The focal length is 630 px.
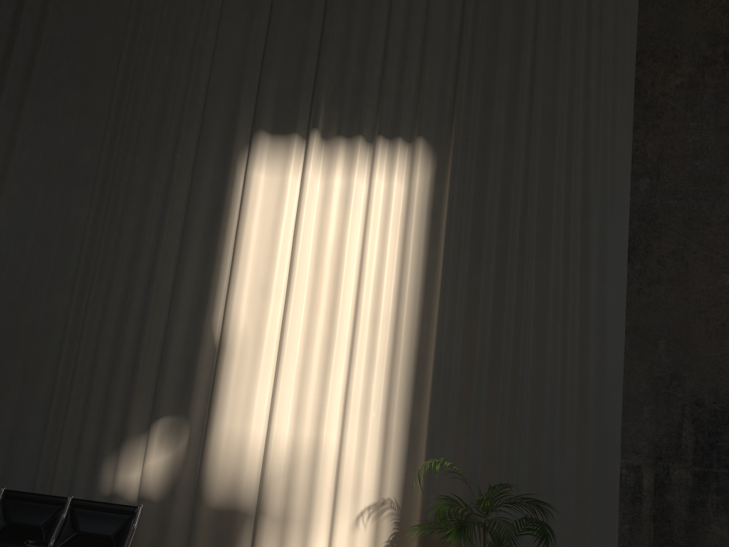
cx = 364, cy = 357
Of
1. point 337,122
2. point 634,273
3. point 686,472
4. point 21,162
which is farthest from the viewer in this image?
point 21,162

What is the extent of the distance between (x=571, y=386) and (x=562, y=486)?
0.85 meters

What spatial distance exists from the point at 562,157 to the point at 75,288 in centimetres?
477

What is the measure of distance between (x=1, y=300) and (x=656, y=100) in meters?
6.61

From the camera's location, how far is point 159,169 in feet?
20.5

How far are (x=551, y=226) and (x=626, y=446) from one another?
2034 mm

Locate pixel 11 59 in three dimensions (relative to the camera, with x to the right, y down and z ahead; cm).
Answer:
(-385, -325, 681)

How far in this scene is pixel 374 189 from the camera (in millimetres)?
5890

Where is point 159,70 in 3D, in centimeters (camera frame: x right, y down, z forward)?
(-212, -298, 648)

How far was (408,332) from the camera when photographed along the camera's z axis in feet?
18.4

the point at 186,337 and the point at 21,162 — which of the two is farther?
the point at 21,162

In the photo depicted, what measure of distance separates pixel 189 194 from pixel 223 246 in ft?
2.15

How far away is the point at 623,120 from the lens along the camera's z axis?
574 cm

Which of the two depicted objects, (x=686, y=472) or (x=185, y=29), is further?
(x=185, y=29)

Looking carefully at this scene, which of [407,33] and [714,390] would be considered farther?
[407,33]

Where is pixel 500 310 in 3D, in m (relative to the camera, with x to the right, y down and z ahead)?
(1.19, -0.42, 5.51)

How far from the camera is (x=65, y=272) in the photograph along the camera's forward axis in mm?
6183

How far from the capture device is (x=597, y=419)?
17.3ft

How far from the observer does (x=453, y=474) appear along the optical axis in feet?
17.6

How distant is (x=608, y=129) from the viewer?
5.75 metres

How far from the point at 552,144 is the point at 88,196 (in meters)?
4.58

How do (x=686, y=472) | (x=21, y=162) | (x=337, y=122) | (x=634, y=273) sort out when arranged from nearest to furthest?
(x=686, y=472) < (x=634, y=273) < (x=337, y=122) < (x=21, y=162)

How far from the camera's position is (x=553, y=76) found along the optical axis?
589cm
